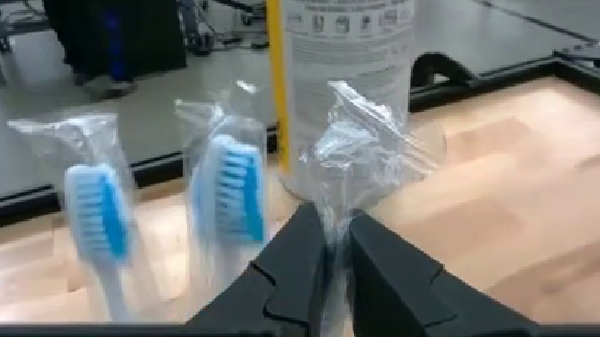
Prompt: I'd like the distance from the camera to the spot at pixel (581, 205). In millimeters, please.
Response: approx. 378 mm

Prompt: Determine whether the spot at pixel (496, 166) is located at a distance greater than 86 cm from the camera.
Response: no

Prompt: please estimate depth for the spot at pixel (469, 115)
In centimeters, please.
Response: approx. 49.7 cm

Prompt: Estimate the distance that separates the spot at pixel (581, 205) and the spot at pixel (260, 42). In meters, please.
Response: approx. 2.709 m

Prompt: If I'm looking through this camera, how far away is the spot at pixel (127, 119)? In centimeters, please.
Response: approx. 223.8 cm

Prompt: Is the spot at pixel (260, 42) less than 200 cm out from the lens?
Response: no

